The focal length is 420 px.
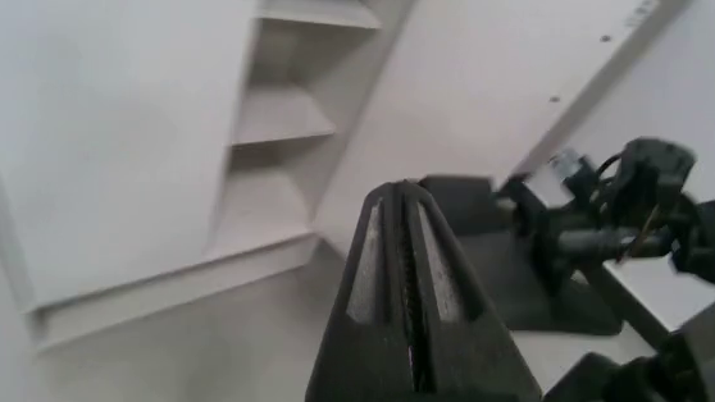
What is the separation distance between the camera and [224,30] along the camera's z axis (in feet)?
1.184

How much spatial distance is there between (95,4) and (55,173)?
0.461 ft

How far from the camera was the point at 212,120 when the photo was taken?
1.346ft

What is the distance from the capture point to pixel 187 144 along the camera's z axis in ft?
1.338

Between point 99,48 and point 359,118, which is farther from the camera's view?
point 359,118

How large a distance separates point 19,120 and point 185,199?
17.2 centimetres

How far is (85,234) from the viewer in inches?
15.59

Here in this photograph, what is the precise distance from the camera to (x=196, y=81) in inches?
14.68

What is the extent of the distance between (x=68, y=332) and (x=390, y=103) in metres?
0.479

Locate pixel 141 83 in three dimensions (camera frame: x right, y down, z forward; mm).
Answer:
(-176, -95, 342)

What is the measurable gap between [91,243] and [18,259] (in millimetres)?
57

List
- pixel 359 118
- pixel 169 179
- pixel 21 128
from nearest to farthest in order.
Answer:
pixel 21 128
pixel 169 179
pixel 359 118

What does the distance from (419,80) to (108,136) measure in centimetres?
33.1

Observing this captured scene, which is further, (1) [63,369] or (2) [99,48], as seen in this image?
(1) [63,369]

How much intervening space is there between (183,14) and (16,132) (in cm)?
14.9

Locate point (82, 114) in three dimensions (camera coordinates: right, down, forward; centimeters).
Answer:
(-21.4, -6.7, 32.6)

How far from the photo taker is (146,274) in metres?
0.492

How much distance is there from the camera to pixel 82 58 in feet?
0.991

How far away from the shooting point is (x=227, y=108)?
1.355 ft

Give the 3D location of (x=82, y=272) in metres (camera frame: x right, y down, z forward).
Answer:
(-0.281, 0.073, 0.423)

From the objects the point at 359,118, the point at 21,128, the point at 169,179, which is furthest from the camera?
the point at 359,118

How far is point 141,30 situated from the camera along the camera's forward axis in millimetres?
317
